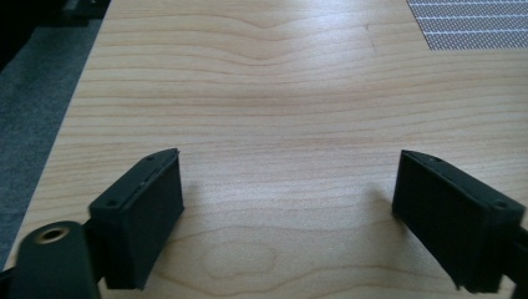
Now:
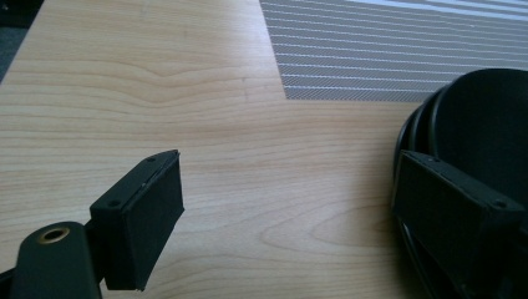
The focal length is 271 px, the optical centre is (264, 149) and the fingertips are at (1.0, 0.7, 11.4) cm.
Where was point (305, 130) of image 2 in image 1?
[466, 90]
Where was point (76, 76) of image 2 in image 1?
[167, 33]
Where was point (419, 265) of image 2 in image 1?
out of view
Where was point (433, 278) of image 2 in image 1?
out of view
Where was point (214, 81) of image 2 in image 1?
[330, 31]
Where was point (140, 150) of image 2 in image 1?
[247, 118]
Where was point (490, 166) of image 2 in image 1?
out of view
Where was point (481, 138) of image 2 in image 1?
out of view
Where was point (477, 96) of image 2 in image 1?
out of view
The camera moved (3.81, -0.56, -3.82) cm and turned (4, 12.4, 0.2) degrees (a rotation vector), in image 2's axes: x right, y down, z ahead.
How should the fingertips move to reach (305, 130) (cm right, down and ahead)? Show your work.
Match in image 1: (466, 90)
Lens distortion: small
With the camera's turn undone = (466, 90) rotated by (-4, -12.4, -0.2) degrees = (385, 115)
Disparity in x = 385 - 305 = 80 px
Pixels from centre = 385 - 264 = 121 px
Depth = (focal length × move right - pixels from centre × move ahead) / disparity = (271 × 3.81 - 121 × (-3.82)) / 80 = (1032.51 - (-462.22)) / 80 = 1494.73 / 80 = 18.7 cm
Right of the camera = (x - centre x) × depth / focal length = (305 - 264) × 18.7 / 271 = 2.8 cm
Down from the camera = (y - centre y) × depth / focal length = (130 - 149) × 18.7 / 271 = -1.3 cm
From the fingertips = (right, down, depth) - fingertips = (2.8, -1.3, 18.7) - (1.0, 0.7, 11.4) = (1.8, -2.0, 7.3) cm
Would closing now pinch that exact spot? no
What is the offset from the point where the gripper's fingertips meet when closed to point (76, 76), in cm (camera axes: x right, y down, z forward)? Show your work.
Match in image 1: (167, 33)
Lens distortion: small
With the camera's turn undone = (167, 33) rotated by (-4, -12.4, -0.2) degrees = (98, 44)
Disparity in y = 44 - 76 = -32 px
Pixels from centre = 44 - 149 = -105 px
Depth = (focal length × move down - pixels from centre × move ahead) / disparity = (271 × (-0.56) - (-105) × (-3.82)) / (-32) = (-151.76 - 401.1) / (-32) = -552.86 / (-32) = 17.3 cm
Right of the camera = (x - centre x) × depth / focal length = (76 - 264) × 17.3 / 271 = -12.0 cm
Down from the camera = (y - centre y) × depth / focal length = (76 - 149) × 17.3 / 271 = -4.7 cm
From the fingertips = (right, down, depth) - fingertips = (-12.0, -4.7, 17.3) - (1.0, 0.7, 11.4) = (-13.0, -5.4, 5.9) cm
Would closing now pinch that exact spot? no
